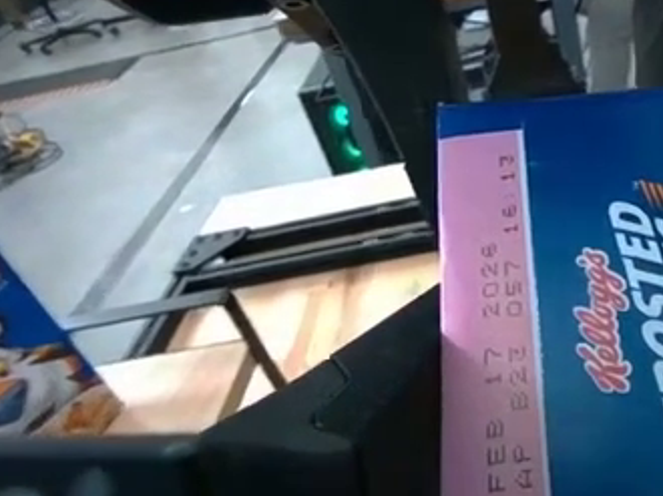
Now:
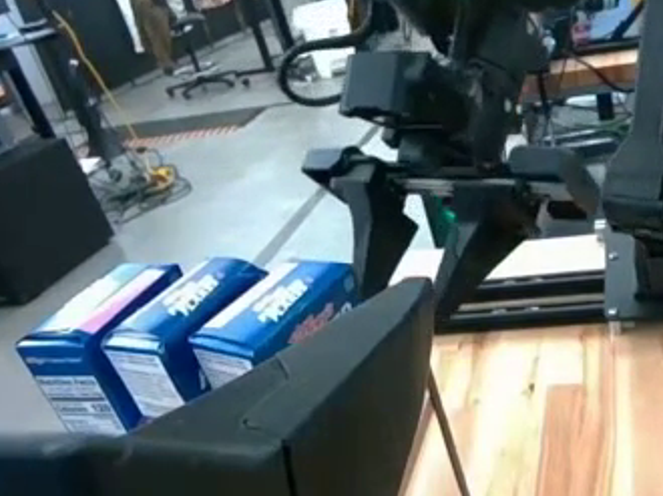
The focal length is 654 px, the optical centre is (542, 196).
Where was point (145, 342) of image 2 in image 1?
out of view
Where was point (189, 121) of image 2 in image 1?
[53, 79]
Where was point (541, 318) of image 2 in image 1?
[416, 243]
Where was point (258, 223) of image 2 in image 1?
[143, 181]
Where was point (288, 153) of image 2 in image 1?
[171, 104]
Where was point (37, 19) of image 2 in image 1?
out of view
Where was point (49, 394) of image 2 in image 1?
out of view
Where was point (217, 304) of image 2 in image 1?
out of view
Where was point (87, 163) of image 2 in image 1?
out of view
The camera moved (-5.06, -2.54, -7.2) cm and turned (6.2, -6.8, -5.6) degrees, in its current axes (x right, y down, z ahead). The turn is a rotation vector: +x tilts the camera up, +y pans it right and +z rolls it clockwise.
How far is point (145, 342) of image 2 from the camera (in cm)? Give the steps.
Match in image 1: out of view, so can't triangulate
Depth by eye ≈ 29.7 cm
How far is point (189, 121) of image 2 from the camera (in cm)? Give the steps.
Match in image 1: (53, 79)
Lens distortion: too large to triangulate
Depth by eye ≈ 518.6 cm
